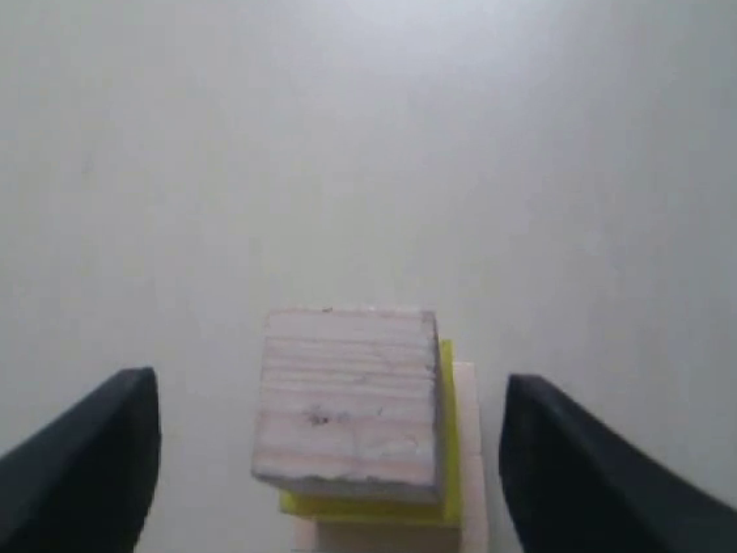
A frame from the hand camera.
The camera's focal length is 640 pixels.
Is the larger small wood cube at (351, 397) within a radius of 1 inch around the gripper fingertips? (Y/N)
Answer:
N
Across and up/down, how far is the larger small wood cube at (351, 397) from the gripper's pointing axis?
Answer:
right: 0.4 cm and down: 2.9 cm
